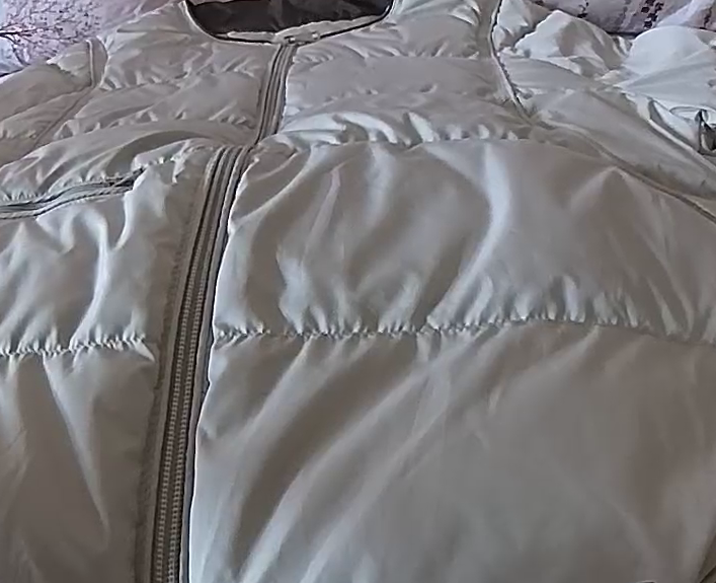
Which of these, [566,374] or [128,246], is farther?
[128,246]

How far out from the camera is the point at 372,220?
0.199 m

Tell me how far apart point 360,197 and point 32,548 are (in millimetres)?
147

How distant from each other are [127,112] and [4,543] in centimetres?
29.6

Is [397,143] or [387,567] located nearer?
[387,567]

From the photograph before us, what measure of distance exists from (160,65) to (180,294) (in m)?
0.321

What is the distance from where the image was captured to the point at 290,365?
0.545ft

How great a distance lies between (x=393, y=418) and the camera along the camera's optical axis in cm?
14.7

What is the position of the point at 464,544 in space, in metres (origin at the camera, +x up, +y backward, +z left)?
(-0.052, -0.121, -0.023)

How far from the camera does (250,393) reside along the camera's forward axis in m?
0.161

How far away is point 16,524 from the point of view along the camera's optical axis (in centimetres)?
13.7

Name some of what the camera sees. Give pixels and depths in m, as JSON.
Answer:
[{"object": "large beige padded jacket", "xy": [360, 323], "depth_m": 0.173}]

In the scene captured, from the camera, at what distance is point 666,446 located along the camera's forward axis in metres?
0.131

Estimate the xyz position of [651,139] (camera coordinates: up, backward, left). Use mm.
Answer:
(80, -274, -141)

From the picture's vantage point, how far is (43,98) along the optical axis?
415mm

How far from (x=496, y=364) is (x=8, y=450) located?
5.36 inches

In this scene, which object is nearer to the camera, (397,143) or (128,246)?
(128,246)

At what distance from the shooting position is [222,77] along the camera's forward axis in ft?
1.290
